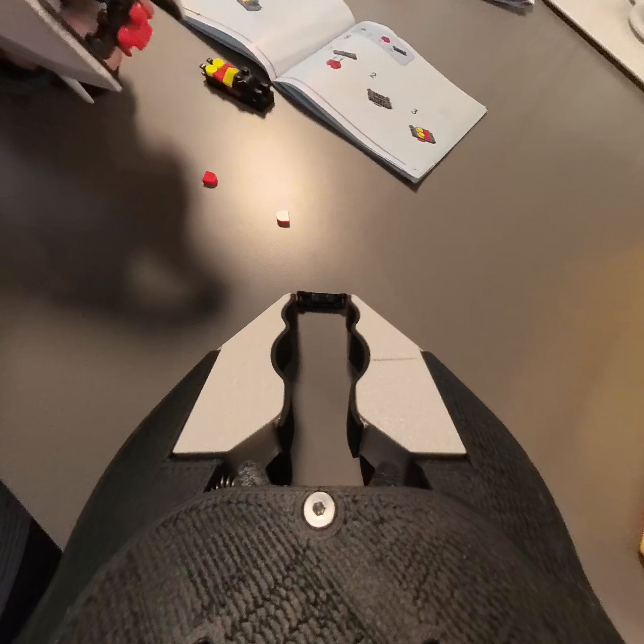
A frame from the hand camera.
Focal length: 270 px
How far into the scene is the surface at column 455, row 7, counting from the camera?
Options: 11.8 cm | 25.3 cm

25.3 cm

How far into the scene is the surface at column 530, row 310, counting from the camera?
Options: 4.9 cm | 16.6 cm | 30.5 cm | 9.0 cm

16.6 cm

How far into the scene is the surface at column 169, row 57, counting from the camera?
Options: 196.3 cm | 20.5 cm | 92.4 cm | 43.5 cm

20.5 cm

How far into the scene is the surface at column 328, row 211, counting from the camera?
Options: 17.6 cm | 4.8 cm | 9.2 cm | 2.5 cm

17.6 cm

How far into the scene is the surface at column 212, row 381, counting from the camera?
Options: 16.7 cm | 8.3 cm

8.3 cm

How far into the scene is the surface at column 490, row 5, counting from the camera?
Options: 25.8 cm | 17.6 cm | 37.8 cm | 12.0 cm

25.8 cm

